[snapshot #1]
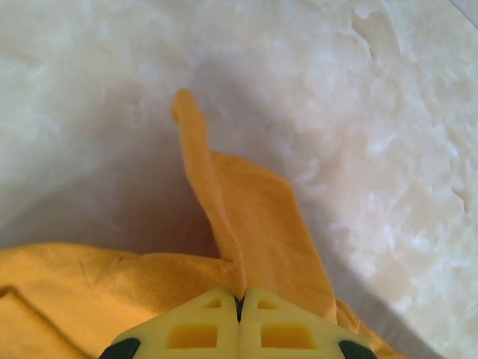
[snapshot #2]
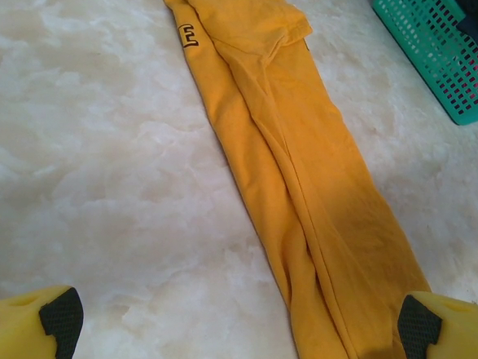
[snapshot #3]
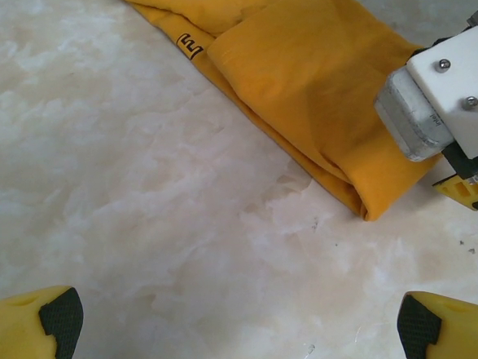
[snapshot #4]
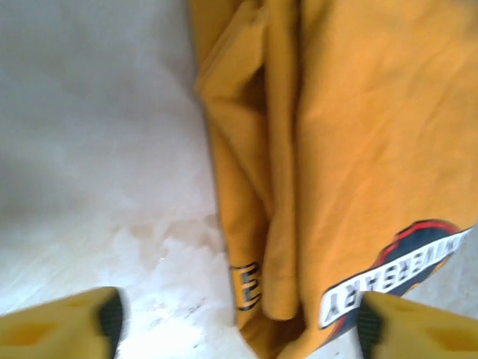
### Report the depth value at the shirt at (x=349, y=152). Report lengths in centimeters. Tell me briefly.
About 14 centimeters from the camera.

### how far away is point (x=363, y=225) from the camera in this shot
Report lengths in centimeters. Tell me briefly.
Its depth is about 14 centimeters.

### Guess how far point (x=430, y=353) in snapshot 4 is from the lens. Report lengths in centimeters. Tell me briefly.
Estimated at 6 centimeters.

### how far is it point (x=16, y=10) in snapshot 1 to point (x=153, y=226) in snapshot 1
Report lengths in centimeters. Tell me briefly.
Estimated: 14 centimeters.

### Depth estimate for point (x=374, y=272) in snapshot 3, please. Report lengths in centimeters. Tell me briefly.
The camera is 22 centimeters from point (x=374, y=272) in snapshot 3.

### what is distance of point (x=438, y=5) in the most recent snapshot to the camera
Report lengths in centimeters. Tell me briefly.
Roughly 16 centimeters.

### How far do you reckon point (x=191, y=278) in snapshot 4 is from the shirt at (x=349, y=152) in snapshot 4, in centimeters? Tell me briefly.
Close to 9 centimeters.

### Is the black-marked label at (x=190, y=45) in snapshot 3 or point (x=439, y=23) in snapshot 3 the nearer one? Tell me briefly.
The black-marked label at (x=190, y=45) in snapshot 3.

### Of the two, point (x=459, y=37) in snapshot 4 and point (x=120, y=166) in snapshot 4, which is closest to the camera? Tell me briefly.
Point (x=120, y=166) in snapshot 4 is closer to the camera.

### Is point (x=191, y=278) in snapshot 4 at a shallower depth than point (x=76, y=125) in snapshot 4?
No.

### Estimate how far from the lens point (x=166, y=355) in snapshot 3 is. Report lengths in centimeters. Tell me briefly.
Close to 19 centimeters.

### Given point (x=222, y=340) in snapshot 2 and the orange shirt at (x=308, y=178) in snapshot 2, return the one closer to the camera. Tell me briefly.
Point (x=222, y=340) in snapshot 2 sits closer.

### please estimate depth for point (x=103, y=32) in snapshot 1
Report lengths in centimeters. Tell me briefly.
About 18 centimeters.

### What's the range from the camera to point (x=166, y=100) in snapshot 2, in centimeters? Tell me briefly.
Close to 29 centimeters.

